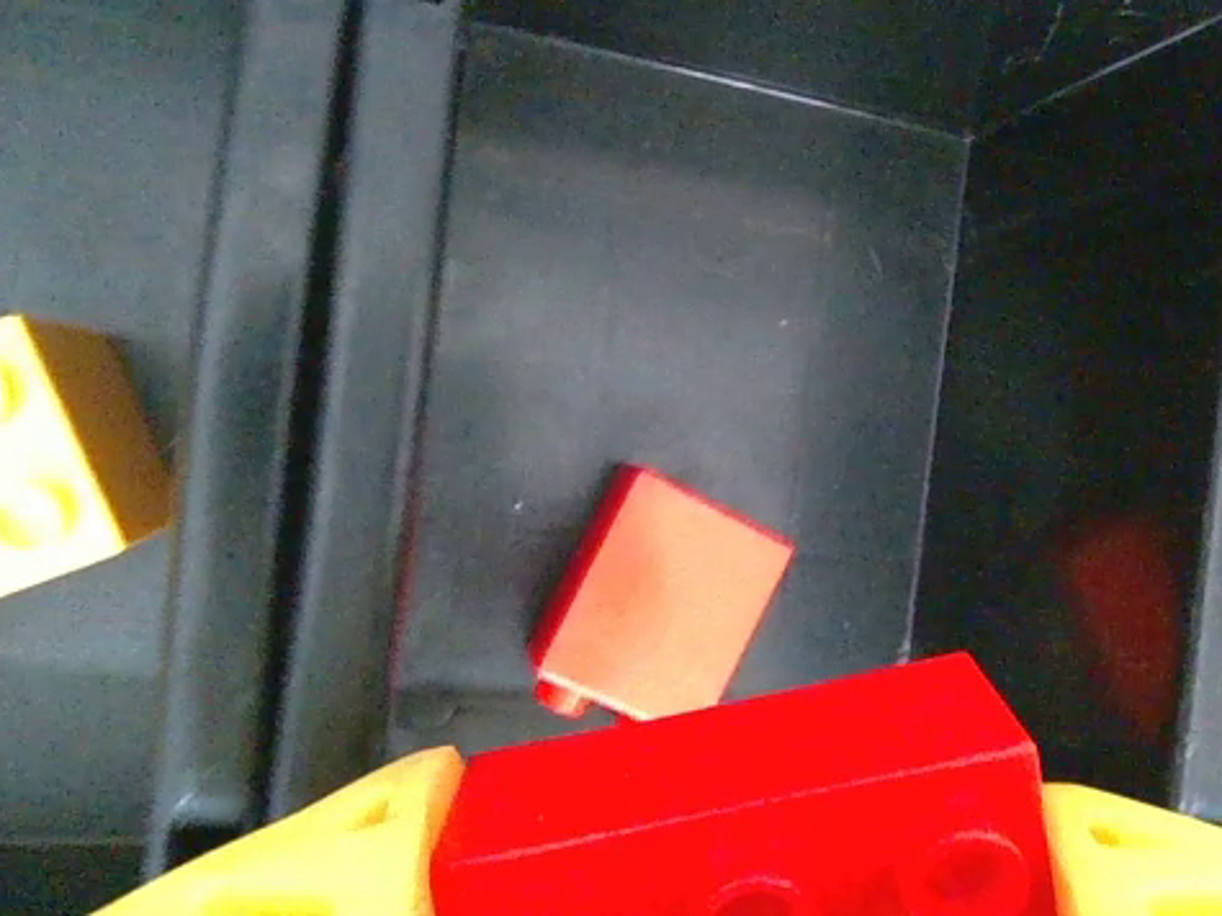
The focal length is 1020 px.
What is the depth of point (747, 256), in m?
0.19
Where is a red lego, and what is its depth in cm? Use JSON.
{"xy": [749, 883], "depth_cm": 7.1}
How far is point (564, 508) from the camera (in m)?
0.18
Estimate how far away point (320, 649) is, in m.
0.10
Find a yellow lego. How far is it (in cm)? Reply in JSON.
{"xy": [16, 472], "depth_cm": 12.4}
